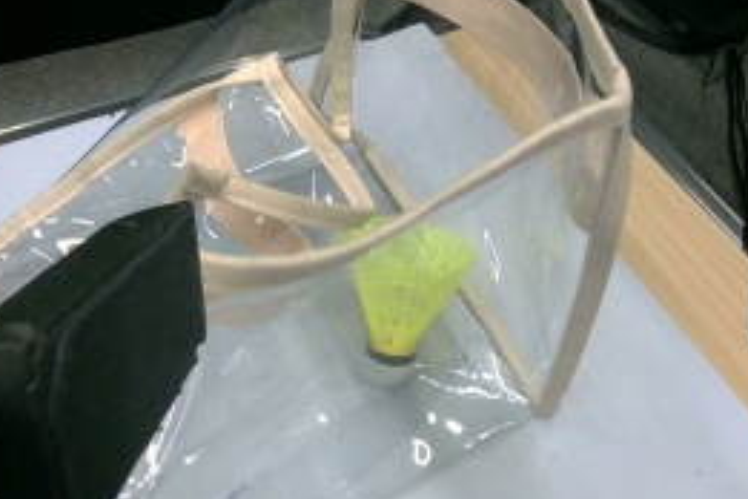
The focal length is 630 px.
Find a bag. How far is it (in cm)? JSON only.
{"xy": [382, 127], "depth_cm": 43.6}
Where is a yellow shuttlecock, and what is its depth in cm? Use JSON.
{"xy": [411, 271], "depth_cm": 29.6}
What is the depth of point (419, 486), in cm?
29.9
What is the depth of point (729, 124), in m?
1.400
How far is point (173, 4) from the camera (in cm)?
118.3
